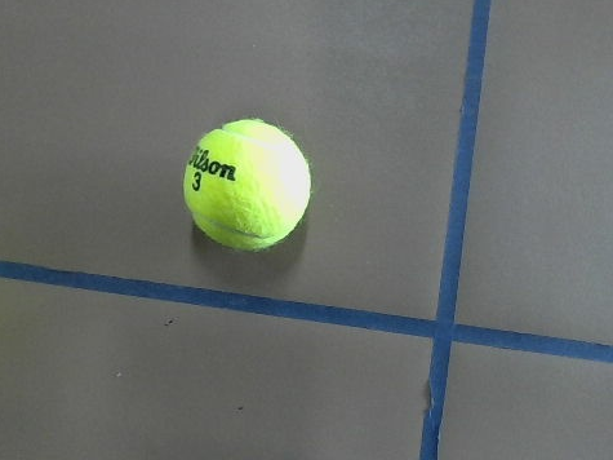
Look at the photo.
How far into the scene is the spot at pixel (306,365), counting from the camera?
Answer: 344 mm
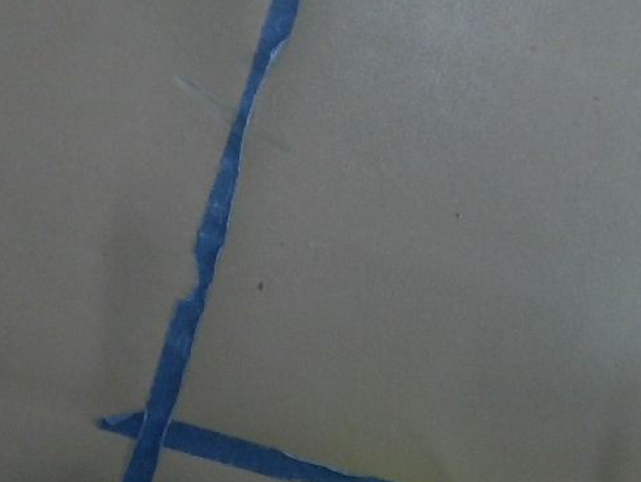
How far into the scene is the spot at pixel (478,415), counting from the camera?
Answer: 213 mm
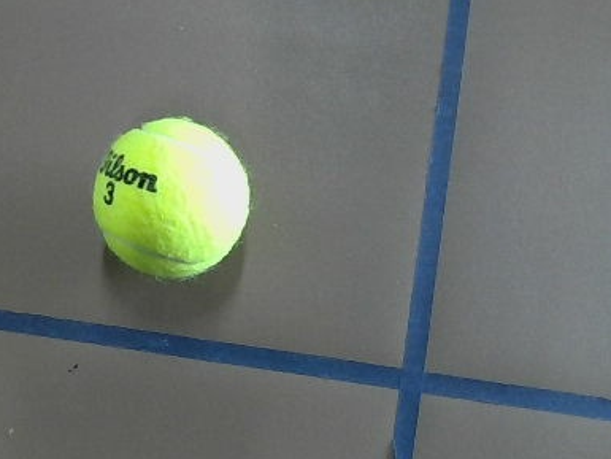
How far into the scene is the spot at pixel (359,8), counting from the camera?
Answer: 378 mm
